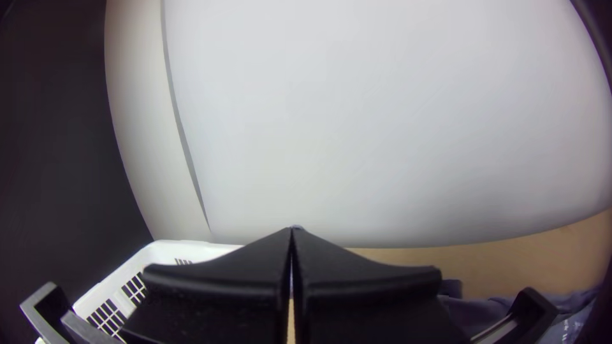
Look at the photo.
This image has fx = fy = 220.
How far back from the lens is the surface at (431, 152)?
~355 millimeters
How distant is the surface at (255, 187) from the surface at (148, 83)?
~542 millimeters
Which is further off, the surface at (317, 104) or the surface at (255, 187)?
The surface at (255, 187)
